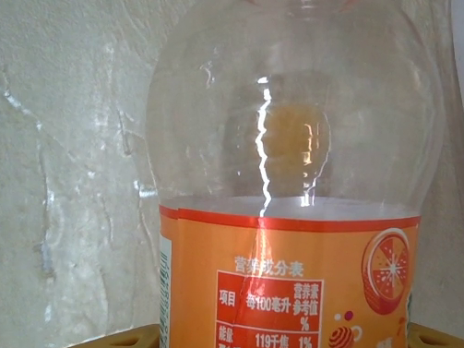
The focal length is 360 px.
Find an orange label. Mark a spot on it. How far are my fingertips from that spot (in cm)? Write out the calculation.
Where the fingertips would meet: at (278, 339), depth ≈ 9.4 cm
Orange label: at (284, 317), depth ≈ 5.8 cm
Ahead = object depth − fingertip depth = 5.8 − 9.4 = -3.6 cm
Right of the fingertips ≈ 0.1 cm
Down from the fingertips ≈ -1.6 cm
Total distance = √(ahead² + right² + down²) = √((-3.6)² + 0.1² + (-1.6)²) = 3.9 cm
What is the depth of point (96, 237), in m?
0.114
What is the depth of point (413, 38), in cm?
11.3
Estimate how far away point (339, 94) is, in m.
0.111
